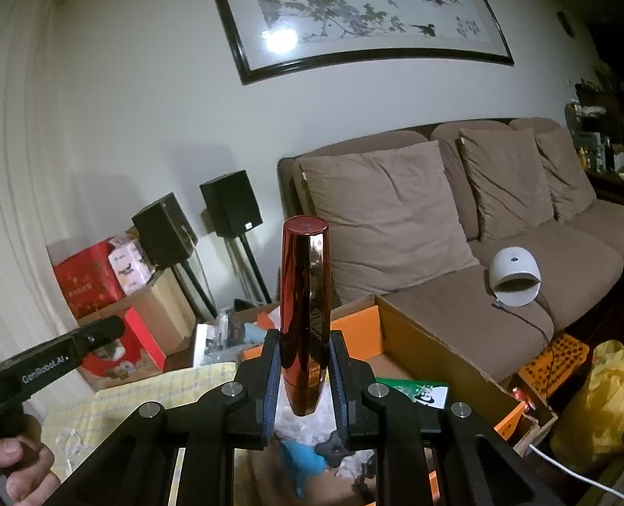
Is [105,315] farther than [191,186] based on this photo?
No

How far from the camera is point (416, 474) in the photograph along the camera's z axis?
4.4 cm

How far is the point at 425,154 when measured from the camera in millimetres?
940

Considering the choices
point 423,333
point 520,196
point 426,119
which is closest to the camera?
point 423,333

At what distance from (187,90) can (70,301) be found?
37.88 inches

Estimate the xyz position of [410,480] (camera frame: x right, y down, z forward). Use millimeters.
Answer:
(23, 51, 43)

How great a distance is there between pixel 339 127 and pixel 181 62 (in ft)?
2.547

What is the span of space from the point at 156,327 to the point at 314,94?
43.40 inches

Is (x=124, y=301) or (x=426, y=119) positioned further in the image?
(x=426, y=119)

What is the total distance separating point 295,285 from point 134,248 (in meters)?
0.929

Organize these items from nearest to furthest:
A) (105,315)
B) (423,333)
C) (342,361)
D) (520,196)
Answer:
(342,361) < (423,333) < (105,315) < (520,196)

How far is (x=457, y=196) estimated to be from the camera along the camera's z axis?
3.190ft

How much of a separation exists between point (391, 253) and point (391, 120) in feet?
2.222

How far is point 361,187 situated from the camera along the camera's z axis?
2.932 feet

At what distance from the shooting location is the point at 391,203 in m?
0.884

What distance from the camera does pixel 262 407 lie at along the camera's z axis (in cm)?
7.2

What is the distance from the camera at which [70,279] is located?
2.155ft

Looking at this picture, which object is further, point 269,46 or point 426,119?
point 426,119

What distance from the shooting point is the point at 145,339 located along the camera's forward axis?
736mm

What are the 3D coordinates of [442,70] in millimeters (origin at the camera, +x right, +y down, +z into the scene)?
(675, -949, 1068)

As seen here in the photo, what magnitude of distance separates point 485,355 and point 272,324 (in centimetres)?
61.3

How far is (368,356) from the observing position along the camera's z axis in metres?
0.443

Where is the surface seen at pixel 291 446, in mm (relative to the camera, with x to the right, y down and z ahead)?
(-19, 198, 231)
